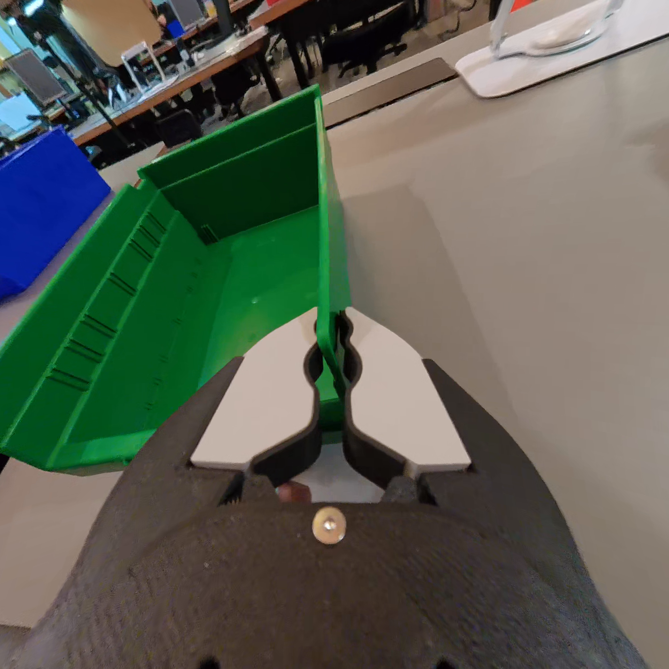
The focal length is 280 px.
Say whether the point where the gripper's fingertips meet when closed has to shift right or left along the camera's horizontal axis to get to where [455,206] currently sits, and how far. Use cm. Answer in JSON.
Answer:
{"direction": "right", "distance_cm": 11.3}

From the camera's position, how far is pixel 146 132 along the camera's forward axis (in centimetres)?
159.6

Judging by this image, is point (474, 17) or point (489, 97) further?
point (474, 17)

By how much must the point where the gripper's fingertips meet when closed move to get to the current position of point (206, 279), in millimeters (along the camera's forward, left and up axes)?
(171, 142, 52)

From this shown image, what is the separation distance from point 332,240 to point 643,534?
18.8cm

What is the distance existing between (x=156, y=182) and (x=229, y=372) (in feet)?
1.05

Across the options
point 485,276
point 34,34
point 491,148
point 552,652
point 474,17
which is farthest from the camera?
point 474,17

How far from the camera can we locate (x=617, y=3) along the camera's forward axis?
13.28 inches

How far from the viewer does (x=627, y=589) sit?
0.11m

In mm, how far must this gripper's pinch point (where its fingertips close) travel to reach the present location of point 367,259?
134

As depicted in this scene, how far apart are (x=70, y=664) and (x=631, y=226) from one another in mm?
306

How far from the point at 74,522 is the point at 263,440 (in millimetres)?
251

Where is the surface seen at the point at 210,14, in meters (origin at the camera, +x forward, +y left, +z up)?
(2.878, 1.274, 3.278)

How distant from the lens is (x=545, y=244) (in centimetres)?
20.6

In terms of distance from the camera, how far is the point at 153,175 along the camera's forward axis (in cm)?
29.9

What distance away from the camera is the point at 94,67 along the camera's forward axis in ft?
4.76

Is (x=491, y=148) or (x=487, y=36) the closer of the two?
(x=491, y=148)

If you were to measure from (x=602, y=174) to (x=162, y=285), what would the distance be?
1.281 ft

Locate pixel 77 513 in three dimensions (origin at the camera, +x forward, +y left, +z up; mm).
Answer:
(211, 193, -135)

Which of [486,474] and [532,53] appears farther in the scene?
[532,53]

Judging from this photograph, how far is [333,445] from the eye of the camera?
17.7 cm

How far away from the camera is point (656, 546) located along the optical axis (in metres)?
0.11

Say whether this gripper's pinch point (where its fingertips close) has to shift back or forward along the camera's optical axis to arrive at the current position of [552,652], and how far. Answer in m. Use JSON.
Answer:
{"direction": "back", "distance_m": 0.107}

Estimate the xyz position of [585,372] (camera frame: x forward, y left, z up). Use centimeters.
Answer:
(15.4, -13.7, -2.1)

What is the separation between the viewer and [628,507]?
12.1cm

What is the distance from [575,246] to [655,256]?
40 mm

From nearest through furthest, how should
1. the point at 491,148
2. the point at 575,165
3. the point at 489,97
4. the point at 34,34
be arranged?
the point at 575,165, the point at 491,148, the point at 489,97, the point at 34,34
